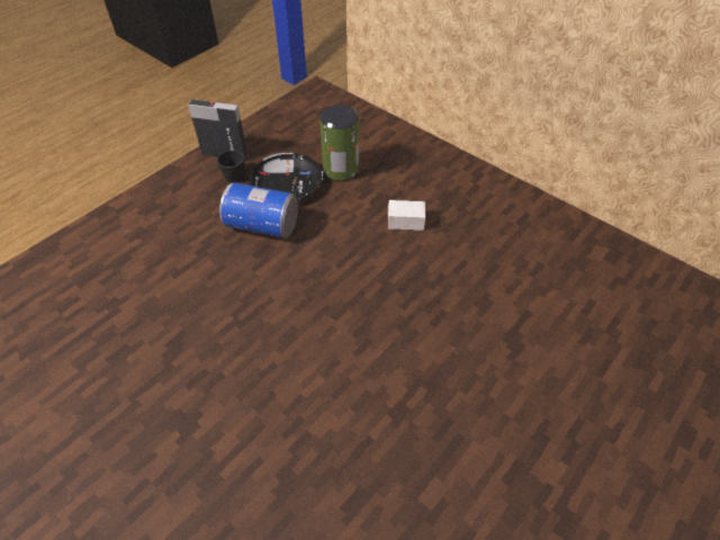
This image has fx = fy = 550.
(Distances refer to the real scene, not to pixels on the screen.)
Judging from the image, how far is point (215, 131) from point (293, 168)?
15.3 cm
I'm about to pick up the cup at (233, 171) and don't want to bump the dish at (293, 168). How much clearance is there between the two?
1.4 cm
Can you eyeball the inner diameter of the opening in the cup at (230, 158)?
4.4 cm
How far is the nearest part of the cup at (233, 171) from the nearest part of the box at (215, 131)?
2.2 cm
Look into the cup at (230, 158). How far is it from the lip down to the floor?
4.1 cm
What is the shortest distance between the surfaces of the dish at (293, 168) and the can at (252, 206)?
1.0 cm
